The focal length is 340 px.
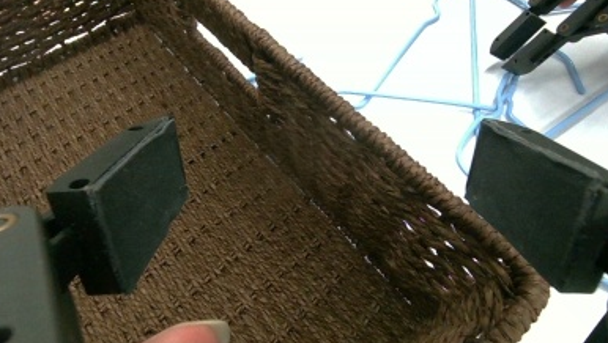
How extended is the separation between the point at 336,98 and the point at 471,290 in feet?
0.28

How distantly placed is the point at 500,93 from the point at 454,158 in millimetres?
82

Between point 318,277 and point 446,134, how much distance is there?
15.1cm

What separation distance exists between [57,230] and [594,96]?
37.3 cm

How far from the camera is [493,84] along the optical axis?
292mm

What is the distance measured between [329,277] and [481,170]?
0.454ft

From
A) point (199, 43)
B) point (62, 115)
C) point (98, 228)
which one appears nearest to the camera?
point (98, 228)

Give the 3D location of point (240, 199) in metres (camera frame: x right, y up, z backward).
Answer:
(-0.044, -0.019, -0.236)

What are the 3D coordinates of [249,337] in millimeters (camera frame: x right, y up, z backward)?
(-31, -94, -194)

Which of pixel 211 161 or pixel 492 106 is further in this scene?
pixel 492 106

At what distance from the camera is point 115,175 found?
68 millimetres

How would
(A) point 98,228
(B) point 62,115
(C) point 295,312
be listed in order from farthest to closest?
(B) point 62,115 > (C) point 295,312 > (A) point 98,228

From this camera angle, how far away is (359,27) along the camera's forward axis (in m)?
0.33

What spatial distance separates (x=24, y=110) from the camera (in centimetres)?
27.7

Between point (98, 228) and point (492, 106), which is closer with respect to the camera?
point (98, 228)

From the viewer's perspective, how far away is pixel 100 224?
64 millimetres

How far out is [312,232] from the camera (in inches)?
8.83

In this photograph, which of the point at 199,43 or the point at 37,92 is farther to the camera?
the point at 37,92

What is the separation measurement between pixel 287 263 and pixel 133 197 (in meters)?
0.15

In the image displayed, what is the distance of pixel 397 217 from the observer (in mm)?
143

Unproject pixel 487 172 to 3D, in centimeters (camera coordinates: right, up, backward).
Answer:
(4.8, 0.0, -8.9)

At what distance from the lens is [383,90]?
0.950 feet

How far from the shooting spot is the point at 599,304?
0.20 meters
